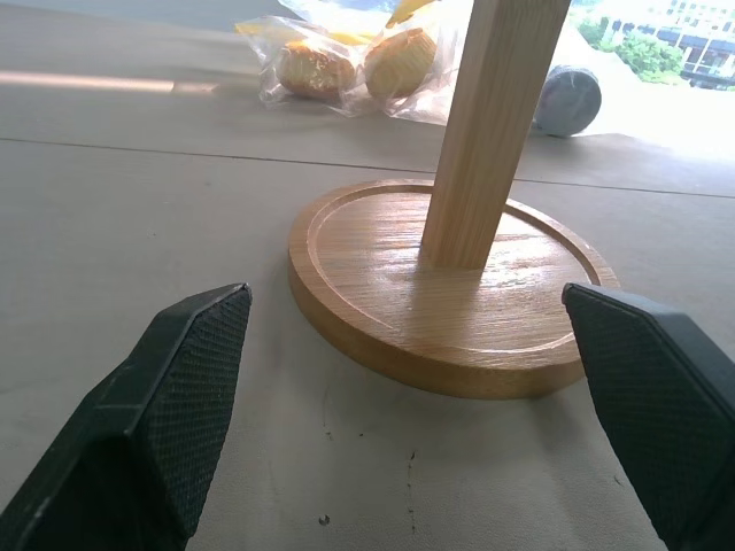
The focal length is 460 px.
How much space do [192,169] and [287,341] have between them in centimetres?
13.6

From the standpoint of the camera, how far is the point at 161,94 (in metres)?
0.339

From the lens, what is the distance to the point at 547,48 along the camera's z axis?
0.414 feet

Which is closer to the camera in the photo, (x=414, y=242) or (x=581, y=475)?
(x=581, y=475)

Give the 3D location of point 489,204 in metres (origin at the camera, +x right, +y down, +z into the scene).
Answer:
(0.041, -0.025, 0.153)

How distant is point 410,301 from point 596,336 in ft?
0.202

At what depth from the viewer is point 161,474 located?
0.061 metres

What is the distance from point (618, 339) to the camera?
0.266 ft

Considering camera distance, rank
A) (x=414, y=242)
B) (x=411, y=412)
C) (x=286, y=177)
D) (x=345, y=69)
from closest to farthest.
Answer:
(x=411, y=412), (x=414, y=242), (x=286, y=177), (x=345, y=69)

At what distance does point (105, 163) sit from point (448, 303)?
0.182 metres

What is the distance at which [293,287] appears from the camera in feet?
0.488

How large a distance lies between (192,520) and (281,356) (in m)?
0.059

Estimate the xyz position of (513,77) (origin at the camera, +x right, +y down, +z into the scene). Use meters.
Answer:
(0.042, -0.058, 0.131)

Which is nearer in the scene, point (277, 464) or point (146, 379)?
point (146, 379)

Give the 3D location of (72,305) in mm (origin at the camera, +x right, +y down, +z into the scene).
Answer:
(-87, 8, 132)

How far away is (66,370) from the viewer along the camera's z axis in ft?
0.368

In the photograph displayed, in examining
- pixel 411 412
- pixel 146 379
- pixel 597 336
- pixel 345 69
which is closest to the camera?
pixel 146 379

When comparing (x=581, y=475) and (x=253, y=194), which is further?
(x=253, y=194)

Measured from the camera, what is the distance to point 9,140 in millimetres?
226

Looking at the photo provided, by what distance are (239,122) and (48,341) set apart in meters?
0.224

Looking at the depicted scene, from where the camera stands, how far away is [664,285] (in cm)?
19.5

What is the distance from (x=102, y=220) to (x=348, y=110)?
21.1 centimetres

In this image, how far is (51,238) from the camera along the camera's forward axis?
0.160 meters
